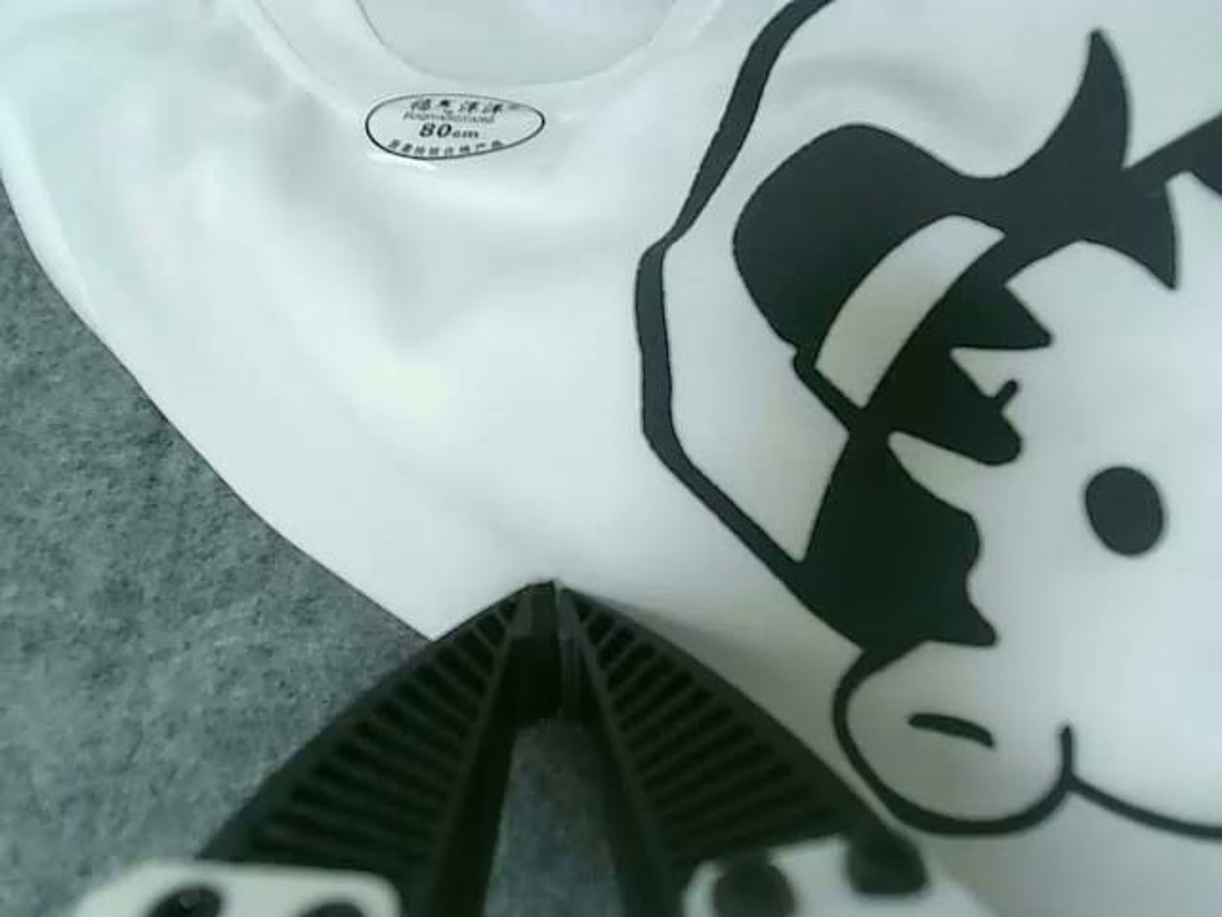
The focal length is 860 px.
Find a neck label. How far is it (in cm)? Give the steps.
Pixel: (453, 125)
Edge pixels: (365, 127), (541, 127)
Apparent size = 541 − 365 = 176 px
True size ≈ 3.2 cm
Depth = focal length × true size ÷ apparent size = 860 × 3.2 ÷ 176 = 15.6 cm
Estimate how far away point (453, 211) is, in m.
0.149
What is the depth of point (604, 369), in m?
0.137
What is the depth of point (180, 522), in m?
0.151
